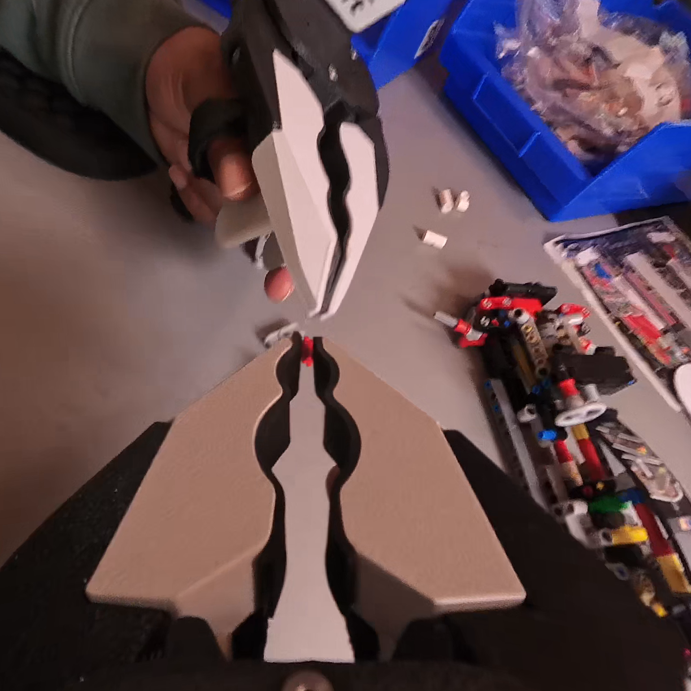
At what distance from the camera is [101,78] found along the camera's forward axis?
246 mm

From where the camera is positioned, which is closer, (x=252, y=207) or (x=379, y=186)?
(x=252, y=207)

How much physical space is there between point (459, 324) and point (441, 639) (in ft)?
0.801

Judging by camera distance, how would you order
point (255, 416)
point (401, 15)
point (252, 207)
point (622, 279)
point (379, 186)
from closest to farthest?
point (255, 416), point (252, 207), point (379, 186), point (401, 15), point (622, 279)

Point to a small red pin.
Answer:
(305, 352)

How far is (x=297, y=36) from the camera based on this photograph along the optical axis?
192 mm

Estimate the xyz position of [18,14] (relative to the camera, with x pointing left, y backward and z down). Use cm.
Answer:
(17.7, -24.6, -17.5)

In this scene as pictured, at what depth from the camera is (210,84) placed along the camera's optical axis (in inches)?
8.24

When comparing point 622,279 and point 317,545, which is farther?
point 622,279

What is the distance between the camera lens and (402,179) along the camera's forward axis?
1.263 ft

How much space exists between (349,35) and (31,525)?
265 mm

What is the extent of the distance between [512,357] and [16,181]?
308mm

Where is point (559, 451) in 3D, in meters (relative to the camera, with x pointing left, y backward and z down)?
(-0.123, -0.272, 0.064)

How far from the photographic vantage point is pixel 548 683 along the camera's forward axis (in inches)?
2.10

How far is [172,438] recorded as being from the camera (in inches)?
3.46

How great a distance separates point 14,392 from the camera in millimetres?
192

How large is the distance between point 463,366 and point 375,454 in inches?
8.64

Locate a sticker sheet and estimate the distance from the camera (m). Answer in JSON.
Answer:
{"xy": [667, 298], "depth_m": 0.423}

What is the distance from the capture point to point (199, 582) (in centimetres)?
6.1
